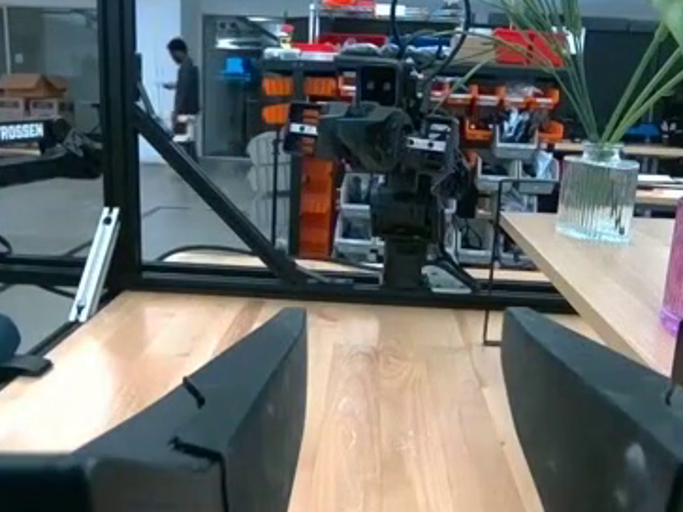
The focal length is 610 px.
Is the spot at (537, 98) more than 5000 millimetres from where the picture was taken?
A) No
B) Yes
A

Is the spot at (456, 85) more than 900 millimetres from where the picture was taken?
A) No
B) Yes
B

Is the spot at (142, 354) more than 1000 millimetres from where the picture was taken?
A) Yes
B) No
B

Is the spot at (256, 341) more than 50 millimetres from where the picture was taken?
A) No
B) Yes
B

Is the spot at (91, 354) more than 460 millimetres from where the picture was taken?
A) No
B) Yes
B

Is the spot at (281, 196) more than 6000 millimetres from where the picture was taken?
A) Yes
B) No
B

